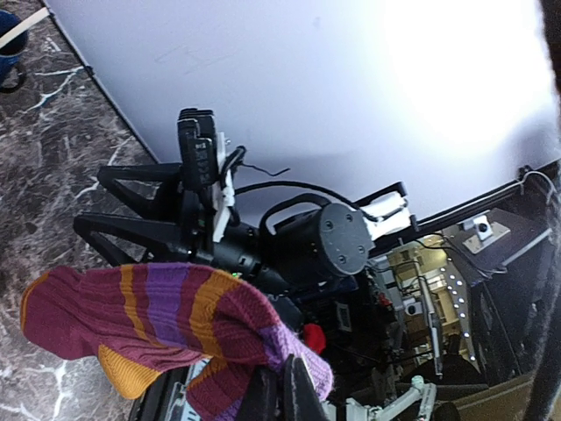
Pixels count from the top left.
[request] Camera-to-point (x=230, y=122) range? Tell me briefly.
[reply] The estimated depth of point (x=230, y=122) from the camera is 58.1 cm.
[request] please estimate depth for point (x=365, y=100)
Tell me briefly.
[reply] The distance from the camera to point (x=365, y=100) is 53.3 cm.
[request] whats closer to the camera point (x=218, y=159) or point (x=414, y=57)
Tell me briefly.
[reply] Of point (x=218, y=159) and point (x=414, y=57), the lower depth value goes to point (x=218, y=159).
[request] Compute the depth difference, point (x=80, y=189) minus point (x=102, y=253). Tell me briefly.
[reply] Subtracting the depth of point (x=102, y=253) from that of point (x=80, y=189) gives 18.1 cm.
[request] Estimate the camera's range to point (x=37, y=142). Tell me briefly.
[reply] The z-distance from the camera to point (x=37, y=142) is 32.7 cm.
